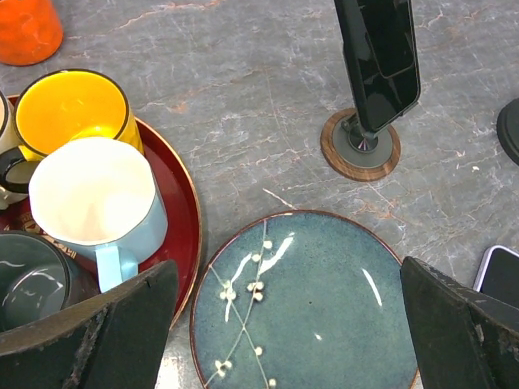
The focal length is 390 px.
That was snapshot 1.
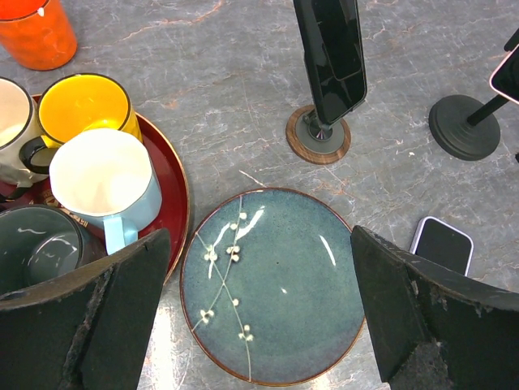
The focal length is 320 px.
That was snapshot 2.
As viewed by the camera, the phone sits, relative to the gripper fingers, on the right.
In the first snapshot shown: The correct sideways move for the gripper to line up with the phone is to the right.
